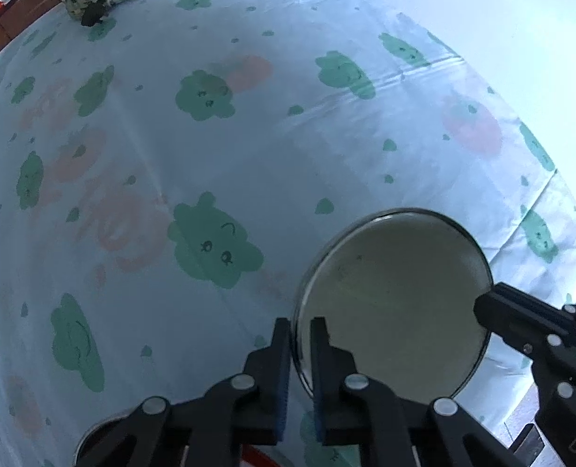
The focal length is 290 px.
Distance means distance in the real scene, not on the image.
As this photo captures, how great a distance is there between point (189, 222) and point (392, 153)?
0.156 m

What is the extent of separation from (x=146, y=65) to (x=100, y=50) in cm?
10.0

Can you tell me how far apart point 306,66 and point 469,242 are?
7.96 inches

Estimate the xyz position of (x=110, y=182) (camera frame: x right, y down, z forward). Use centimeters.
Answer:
(-13.4, -4.1, 18.5)

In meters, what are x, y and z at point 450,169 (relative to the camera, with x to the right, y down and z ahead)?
(0.134, -0.056, 0.207)

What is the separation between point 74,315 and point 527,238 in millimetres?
377

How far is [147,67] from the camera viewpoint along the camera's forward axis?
0.728 ft

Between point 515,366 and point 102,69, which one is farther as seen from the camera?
point 102,69

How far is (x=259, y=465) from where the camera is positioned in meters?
0.085

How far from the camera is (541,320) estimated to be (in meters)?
0.084

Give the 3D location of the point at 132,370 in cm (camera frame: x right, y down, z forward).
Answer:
(-10.1, 8.6, 14.9)

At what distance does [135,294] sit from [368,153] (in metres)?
0.191

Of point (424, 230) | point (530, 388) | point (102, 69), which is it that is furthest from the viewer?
point (102, 69)

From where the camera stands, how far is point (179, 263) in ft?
0.562

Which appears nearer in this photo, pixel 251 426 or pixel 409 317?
pixel 251 426

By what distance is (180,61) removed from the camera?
0.736 ft

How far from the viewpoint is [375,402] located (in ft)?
0.213

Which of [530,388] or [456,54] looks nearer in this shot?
[530,388]

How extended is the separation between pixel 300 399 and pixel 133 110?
0.841 ft

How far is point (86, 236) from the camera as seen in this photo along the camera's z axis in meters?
0.172

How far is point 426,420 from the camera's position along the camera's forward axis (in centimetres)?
6.0

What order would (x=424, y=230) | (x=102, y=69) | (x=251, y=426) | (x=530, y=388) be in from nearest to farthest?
(x=251, y=426) < (x=424, y=230) < (x=530, y=388) < (x=102, y=69)

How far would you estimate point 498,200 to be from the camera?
20.3cm
